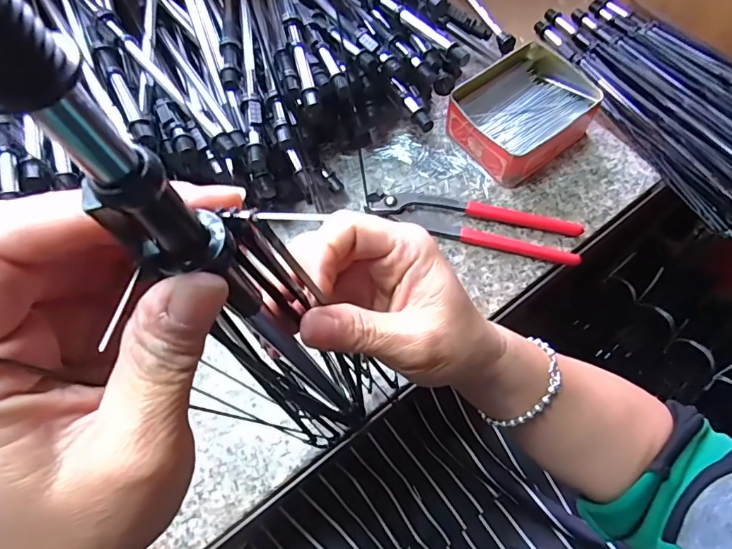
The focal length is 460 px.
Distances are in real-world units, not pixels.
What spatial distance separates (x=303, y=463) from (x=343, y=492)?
0.172 metres

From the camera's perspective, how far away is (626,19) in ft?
1.684

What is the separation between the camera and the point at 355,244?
200 millimetres

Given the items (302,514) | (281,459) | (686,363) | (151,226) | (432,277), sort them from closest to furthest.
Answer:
(151,226)
(432,277)
(281,459)
(302,514)
(686,363)

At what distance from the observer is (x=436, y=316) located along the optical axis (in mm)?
206

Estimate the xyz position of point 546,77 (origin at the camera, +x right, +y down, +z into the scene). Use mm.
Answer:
(183, -199, 449)

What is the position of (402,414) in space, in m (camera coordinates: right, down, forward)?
(0.044, 0.163, 0.533)

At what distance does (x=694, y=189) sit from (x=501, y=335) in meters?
0.304

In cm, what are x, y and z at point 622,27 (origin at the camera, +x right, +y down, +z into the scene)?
(29.5, -28.4, 50.3)

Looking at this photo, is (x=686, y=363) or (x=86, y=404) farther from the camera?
(x=686, y=363)

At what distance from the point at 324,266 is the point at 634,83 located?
456mm

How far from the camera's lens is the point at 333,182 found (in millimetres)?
422

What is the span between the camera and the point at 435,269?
0.211 metres

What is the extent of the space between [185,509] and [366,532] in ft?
0.687

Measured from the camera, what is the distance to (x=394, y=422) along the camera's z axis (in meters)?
0.539

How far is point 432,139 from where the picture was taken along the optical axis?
460 mm

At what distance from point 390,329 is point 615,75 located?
45.1 cm

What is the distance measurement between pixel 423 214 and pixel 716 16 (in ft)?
1.333

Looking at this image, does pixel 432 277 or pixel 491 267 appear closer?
pixel 432 277

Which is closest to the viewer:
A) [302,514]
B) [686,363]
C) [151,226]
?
[151,226]

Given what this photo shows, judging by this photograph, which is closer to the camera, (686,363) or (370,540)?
(370,540)

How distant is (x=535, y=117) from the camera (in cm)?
43.2

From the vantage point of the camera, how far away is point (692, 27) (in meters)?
0.500
